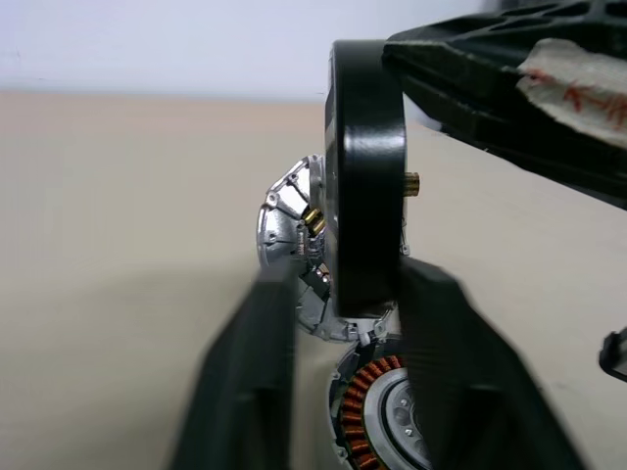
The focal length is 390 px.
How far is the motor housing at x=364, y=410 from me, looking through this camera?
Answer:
About 147 millimeters.
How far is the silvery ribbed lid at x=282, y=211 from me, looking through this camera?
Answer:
About 172 millimeters.
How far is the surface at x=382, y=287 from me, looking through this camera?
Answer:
About 91 millimeters.
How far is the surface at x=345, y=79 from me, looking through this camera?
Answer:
About 89 millimeters.
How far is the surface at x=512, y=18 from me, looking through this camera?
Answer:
About 78 millimeters.
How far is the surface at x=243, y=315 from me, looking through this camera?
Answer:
About 73 millimeters.
